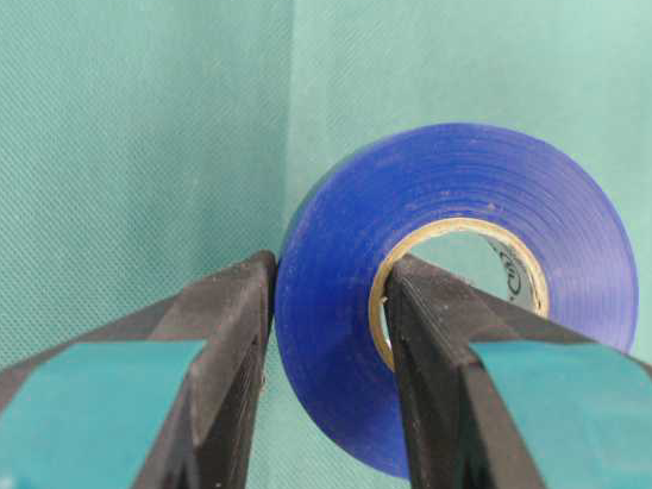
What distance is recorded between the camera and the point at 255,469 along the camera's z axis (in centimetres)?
22.5

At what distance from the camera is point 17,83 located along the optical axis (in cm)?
21.2

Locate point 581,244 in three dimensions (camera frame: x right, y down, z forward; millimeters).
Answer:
(48, 0, 145)

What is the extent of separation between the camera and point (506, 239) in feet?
0.476

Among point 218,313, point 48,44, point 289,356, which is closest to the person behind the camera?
point 218,313

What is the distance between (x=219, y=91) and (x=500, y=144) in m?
0.108

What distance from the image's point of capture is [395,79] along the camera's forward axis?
23.8 centimetres

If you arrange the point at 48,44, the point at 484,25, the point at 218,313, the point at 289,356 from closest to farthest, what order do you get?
the point at 218,313 → the point at 289,356 → the point at 48,44 → the point at 484,25

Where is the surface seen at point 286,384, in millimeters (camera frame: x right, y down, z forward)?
(-12, 42, 228)

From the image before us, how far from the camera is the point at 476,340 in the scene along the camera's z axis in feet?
0.334

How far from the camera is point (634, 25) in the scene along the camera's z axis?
10.11 inches

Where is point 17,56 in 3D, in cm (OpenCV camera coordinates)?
(-8.8, -5.3, 21.2)

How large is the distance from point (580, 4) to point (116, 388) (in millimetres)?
221

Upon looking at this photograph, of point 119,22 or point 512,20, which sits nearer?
point 119,22

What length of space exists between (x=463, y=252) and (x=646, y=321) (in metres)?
0.070

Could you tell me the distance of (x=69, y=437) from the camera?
0.249ft

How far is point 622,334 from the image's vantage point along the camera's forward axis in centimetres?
14.6

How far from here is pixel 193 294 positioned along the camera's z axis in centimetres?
12.8

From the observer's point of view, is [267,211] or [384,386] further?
[267,211]

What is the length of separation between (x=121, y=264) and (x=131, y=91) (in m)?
0.051

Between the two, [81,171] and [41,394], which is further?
[81,171]
